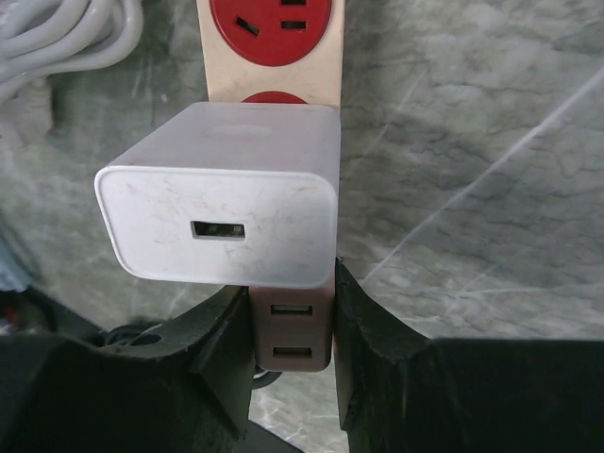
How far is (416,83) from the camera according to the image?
0.14 metres

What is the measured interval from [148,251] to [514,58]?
126 millimetres

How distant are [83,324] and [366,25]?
387 millimetres

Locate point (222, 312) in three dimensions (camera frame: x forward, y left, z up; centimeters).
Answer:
(9.3, 2.2, -2.2)

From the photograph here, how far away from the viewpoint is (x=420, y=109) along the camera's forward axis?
14.0cm

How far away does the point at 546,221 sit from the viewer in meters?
0.14

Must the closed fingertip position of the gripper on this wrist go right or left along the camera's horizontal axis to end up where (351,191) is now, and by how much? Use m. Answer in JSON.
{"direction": "right", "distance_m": 0.025}

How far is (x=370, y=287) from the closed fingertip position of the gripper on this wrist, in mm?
57

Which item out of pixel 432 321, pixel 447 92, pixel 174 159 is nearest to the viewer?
pixel 174 159

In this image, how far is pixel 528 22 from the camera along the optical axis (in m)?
0.11

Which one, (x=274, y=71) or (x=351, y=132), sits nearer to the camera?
(x=274, y=71)

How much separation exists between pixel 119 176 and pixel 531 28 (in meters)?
0.13

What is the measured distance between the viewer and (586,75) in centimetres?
11.4

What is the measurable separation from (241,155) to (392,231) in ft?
0.34

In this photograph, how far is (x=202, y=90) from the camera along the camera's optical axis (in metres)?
0.18

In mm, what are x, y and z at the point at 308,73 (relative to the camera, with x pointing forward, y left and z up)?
(119, 0, 49)

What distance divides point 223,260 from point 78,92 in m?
0.20

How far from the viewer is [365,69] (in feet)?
0.47

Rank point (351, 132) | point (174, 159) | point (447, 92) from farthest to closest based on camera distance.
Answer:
point (351, 132), point (447, 92), point (174, 159)

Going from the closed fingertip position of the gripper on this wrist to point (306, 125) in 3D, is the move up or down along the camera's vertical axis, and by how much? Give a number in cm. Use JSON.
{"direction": "up", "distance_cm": 4.6}

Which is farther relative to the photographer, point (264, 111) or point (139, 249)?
point (264, 111)

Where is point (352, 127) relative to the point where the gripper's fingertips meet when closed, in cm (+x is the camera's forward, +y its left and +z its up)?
(0.6, -2.3, 5.9)

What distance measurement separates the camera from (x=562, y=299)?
0.494 ft

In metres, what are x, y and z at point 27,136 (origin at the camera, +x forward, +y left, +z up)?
(0.226, 0.173, 0.054)

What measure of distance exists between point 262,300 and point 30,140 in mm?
216

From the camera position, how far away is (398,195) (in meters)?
0.16

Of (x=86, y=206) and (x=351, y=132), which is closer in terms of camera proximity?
(x=351, y=132)
